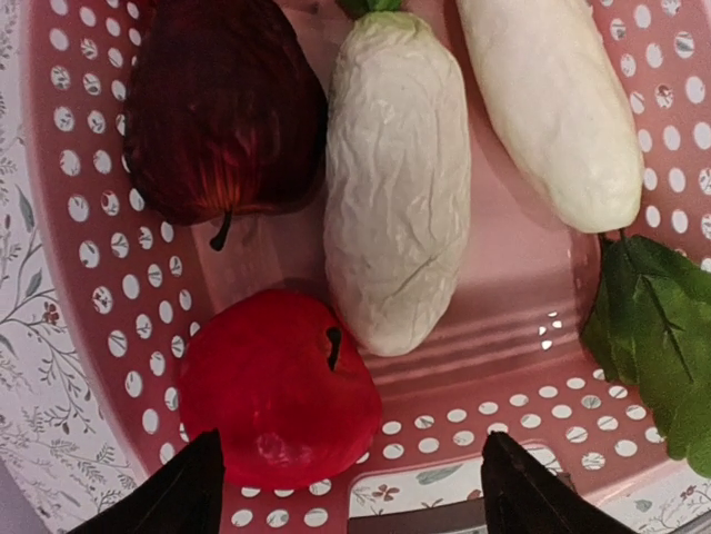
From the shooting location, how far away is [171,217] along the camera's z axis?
11.6 cm

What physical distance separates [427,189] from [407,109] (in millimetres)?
25

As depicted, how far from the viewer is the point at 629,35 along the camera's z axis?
0.10 m

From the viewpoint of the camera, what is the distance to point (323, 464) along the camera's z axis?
10.8 cm

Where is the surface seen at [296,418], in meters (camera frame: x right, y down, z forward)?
(-0.016, 0.045, 0.102)

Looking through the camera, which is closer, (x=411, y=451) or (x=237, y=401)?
(x=237, y=401)

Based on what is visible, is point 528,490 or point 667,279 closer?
point 528,490

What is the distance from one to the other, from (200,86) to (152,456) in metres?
0.12

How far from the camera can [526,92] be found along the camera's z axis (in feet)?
0.34

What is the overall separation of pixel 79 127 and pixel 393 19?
111mm

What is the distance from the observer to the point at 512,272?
16.3 cm

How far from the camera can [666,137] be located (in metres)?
0.10

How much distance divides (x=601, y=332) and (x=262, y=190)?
6.17 inches

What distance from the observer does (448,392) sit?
0.17m

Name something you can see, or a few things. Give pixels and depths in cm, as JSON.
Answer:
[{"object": "green leaf", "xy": [656, 334], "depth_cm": 10.5}]

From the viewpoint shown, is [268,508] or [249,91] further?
[268,508]

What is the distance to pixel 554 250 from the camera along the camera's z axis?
0.523ft

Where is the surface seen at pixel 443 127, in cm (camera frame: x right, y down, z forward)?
(2.7, -4.0, 10.6)
